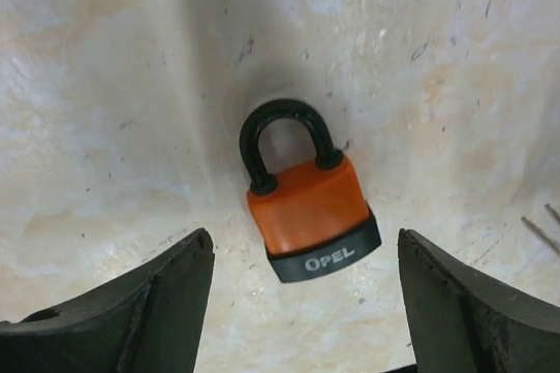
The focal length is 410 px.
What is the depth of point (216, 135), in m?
0.144
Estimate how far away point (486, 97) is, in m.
0.161
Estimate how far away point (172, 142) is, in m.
0.142
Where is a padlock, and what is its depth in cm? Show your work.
Position in the image: (313, 216)
Edges: (269, 102), (334, 271)
Apparent size = √((334 − 269)² + (271 − 102)²) = 181 px
Physical size ≈ 7.1 cm
Distance = focal length × physical size / apparent size = 410 × 7.1 / 181 = 16.1 cm
